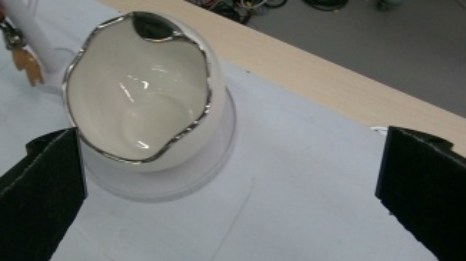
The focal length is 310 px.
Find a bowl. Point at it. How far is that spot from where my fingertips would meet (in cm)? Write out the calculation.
Where the fingertips would meet: pixel (221, 144), depth ≈ 11.2 cm
Bowl: pixel (143, 83), depth ≈ 31.6 cm
Forward = object depth − fingertip depth = 31.6 − 11.2 = 20.4 cm
Right of the fingertips ≈ -6.3 cm
Down from the fingertips ≈ -5.0 cm
Straight-line distance = √(forward² + right² + down²) = √(20.4² + (-6.3)² + (-5.0)²) = 21.9 cm
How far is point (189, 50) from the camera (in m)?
0.250
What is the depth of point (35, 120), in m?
0.344
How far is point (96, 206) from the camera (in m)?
0.294
